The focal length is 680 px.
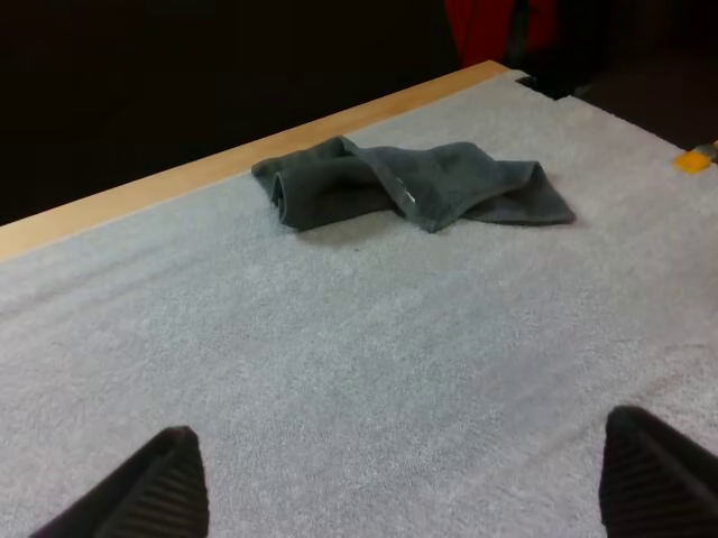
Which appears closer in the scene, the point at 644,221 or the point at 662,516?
the point at 662,516

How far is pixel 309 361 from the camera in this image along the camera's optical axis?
1.518 ft

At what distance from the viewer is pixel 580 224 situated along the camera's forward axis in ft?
1.90

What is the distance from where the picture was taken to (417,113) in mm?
743

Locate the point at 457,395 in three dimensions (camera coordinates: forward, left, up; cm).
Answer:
(44.2, -5.4, -7.4)

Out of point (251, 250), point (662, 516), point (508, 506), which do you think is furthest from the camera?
point (251, 250)

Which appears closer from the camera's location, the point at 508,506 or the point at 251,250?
the point at 508,506

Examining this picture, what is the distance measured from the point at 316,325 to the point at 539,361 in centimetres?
15.6

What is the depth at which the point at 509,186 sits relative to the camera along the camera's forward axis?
600mm

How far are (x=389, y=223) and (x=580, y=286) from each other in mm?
163

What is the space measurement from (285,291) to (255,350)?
0.06 meters

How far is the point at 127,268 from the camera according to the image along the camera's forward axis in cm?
52.8

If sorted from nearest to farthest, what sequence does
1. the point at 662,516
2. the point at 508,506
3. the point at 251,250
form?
the point at 662,516 < the point at 508,506 < the point at 251,250

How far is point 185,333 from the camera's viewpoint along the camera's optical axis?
47.9cm

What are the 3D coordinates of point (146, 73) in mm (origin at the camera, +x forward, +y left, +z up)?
(865, 286, 262)

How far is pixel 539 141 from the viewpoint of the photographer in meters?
0.69

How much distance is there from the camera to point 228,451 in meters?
0.41

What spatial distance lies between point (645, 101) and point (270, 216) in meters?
0.45

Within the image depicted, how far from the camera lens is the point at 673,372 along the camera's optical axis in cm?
45.5

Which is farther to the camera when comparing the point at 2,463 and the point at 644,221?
the point at 644,221

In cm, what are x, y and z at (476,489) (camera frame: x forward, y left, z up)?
(39.1, -5.8, -11.9)

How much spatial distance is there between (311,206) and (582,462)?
29.7 cm

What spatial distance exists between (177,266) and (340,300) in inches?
5.21
